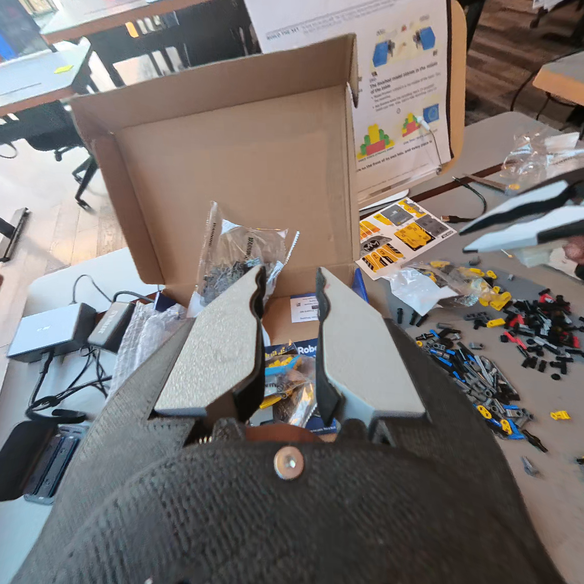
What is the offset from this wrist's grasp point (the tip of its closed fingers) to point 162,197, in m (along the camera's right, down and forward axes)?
(-0.187, -0.121, 0.202)

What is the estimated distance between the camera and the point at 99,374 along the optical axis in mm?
385

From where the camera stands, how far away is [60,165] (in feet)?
7.50

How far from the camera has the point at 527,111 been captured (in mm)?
1719

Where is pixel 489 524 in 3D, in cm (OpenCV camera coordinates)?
(3.5, 4.1, 4.3)

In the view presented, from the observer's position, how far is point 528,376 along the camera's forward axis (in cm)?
31.6

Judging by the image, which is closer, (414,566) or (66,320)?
(414,566)

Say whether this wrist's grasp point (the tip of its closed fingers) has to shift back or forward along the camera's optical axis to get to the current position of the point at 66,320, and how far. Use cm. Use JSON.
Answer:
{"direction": "forward", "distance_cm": 26.2}

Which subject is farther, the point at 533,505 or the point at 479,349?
the point at 479,349

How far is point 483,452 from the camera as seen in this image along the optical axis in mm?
55

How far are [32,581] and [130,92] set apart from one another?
379mm

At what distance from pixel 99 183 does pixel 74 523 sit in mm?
2688

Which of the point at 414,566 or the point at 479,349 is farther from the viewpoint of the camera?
the point at 479,349

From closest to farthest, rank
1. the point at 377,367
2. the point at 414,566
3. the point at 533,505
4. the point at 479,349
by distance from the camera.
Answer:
the point at 414,566, the point at 377,367, the point at 533,505, the point at 479,349

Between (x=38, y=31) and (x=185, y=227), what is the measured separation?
2342 mm

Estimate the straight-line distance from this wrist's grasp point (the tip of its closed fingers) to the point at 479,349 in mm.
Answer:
332

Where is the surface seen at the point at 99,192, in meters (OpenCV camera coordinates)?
(-1.529, -0.795, 1.950)

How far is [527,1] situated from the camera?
2806mm

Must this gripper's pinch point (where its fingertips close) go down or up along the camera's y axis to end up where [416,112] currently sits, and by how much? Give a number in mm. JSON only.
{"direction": "up", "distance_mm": 276}

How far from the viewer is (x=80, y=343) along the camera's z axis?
1.334 feet

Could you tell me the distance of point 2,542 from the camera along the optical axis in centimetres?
29.6

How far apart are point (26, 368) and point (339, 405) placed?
0.58 metres

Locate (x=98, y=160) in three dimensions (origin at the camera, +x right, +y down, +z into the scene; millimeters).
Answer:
(-233, -159, 295)

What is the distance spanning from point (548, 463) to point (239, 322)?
393mm

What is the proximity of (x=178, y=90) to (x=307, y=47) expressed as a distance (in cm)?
14.8

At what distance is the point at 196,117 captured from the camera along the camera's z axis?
0.31 metres

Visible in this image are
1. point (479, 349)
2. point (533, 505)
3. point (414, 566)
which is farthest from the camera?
point (479, 349)
